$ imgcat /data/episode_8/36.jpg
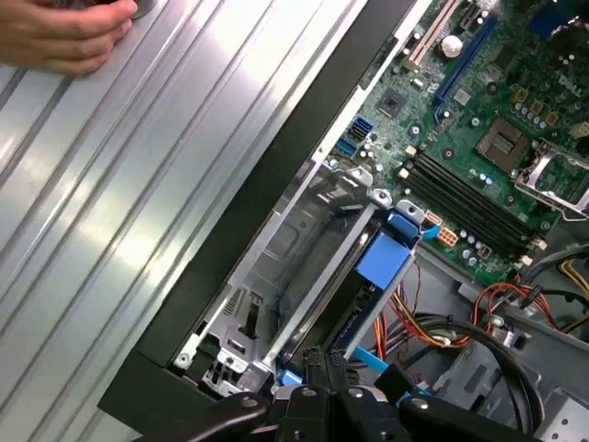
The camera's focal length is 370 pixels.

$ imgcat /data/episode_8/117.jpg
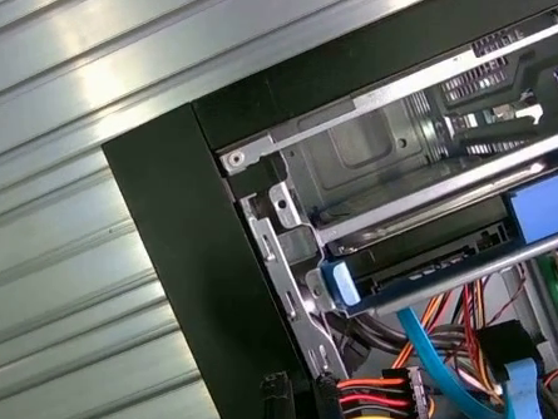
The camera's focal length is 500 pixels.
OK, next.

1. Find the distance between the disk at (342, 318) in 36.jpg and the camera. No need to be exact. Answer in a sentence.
The disk at (342, 318) in 36.jpg is at a depth of 8 inches.
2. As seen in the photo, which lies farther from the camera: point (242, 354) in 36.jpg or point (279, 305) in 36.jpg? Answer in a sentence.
Of point (242, 354) in 36.jpg and point (279, 305) in 36.jpg, the one sitting further away is point (279, 305) in 36.jpg.
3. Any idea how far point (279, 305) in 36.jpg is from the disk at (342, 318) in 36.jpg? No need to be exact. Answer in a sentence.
The distance separating point (279, 305) in 36.jpg and the disk at (342, 318) in 36.jpg is roughly 5 inches.
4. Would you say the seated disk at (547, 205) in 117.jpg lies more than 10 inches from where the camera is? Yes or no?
no
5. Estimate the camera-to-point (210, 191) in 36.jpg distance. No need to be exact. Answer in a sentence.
The depth of point (210, 191) in 36.jpg is 14 inches.
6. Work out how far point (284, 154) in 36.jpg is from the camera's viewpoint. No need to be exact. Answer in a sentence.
The distance between the lens and point (284, 154) in 36.jpg is 7 inches.
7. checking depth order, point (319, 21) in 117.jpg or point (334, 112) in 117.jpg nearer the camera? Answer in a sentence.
Of point (319, 21) in 117.jpg and point (334, 112) in 117.jpg, the one in front from the camera's view is point (334, 112) in 117.jpg.
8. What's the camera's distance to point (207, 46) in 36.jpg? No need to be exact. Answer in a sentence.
The camera sees point (207, 46) in 36.jpg at a depth of 13 inches.
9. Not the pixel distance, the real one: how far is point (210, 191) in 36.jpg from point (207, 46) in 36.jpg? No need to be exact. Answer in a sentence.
Measured point to point, point (210, 191) in 36.jpg and point (207, 46) in 36.jpg are 5 inches apart.
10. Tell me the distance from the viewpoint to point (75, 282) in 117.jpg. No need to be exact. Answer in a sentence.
Point (75, 282) in 117.jpg sits 14 inches from the camera.
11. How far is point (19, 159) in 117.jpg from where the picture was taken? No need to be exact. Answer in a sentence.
The depth of point (19, 159) in 117.jpg is 14 inches.
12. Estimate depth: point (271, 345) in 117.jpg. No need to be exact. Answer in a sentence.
In camera coordinates, point (271, 345) in 117.jpg has a depth of 7 inches.
